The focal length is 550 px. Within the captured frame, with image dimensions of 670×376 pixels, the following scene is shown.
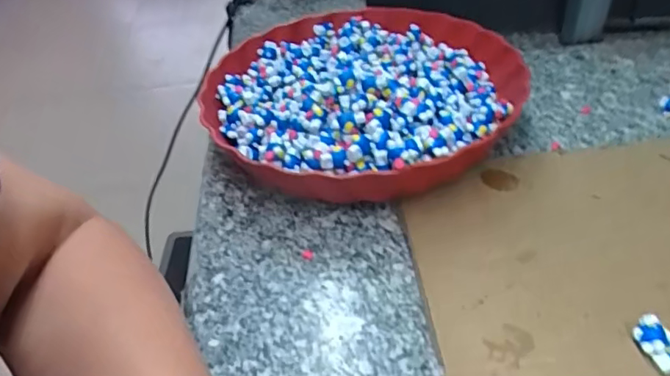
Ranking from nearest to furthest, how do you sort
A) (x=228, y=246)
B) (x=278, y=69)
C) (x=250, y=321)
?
(x=250, y=321)
(x=228, y=246)
(x=278, y=69)

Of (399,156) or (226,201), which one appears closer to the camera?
(399,156)

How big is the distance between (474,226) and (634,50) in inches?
11.92

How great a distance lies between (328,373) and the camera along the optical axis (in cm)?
29.0

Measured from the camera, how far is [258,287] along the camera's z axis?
0.339 metres

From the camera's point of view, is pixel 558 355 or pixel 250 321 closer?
pixel 558 355

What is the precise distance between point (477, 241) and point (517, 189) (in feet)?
0.194

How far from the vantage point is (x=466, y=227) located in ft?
1.169

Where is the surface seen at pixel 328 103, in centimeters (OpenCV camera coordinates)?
(-0.4, -6.0, 38.5)

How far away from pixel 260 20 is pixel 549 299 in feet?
1.908

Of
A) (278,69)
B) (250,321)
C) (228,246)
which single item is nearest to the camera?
(250,321)

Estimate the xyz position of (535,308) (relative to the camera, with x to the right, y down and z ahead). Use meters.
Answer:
(0.113, 0.068, 0.308)

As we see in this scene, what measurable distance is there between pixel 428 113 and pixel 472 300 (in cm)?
13.1

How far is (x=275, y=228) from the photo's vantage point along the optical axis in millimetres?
375

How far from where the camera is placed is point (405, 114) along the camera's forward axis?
364mm

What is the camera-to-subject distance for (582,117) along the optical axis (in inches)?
17.43

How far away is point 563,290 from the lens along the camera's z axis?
0.318m

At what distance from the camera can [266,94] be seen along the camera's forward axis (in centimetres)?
42.4

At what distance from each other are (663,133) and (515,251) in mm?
189

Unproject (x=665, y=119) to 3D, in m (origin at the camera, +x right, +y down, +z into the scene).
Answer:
(0.264, -0.055, 0.433)

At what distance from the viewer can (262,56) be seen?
485 mm
